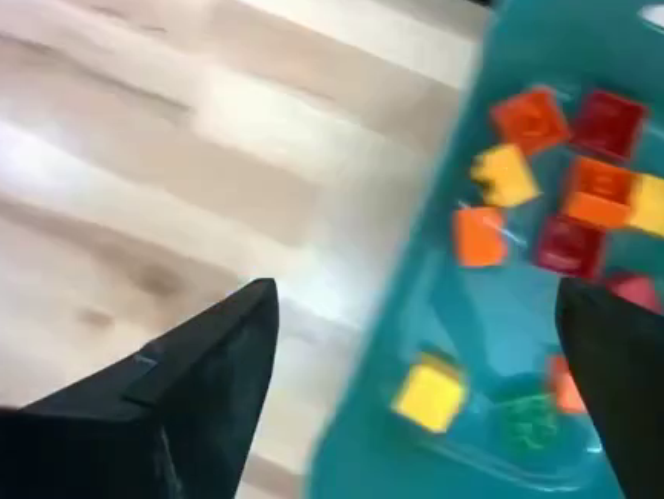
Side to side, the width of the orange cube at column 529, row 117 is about 3.7 cm.
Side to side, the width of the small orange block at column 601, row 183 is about 3.3 cm.
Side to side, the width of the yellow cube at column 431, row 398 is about 3.4 cm.
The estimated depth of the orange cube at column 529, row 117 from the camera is 28.6 cm.
